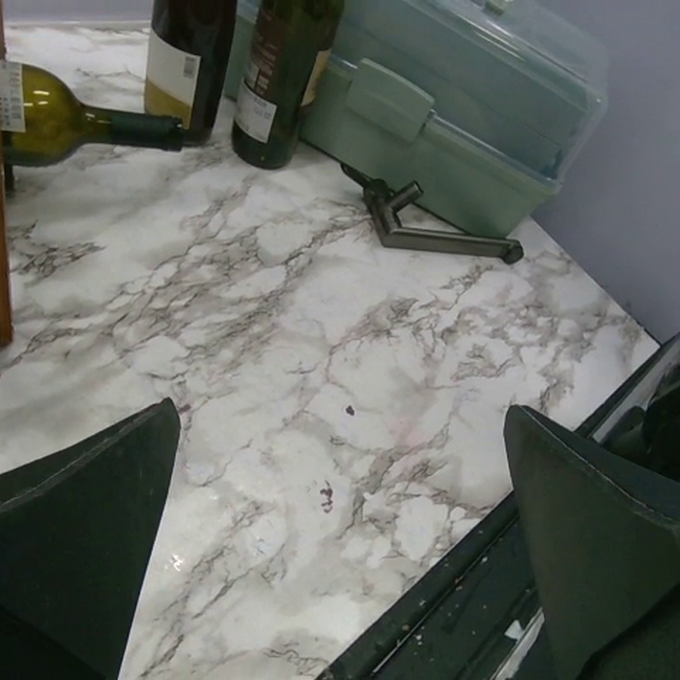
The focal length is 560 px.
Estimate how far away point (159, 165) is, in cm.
56.6
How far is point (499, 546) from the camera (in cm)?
46.2
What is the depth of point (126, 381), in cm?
41.9
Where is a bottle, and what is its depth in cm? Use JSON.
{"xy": [293, 36], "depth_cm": 51.0}
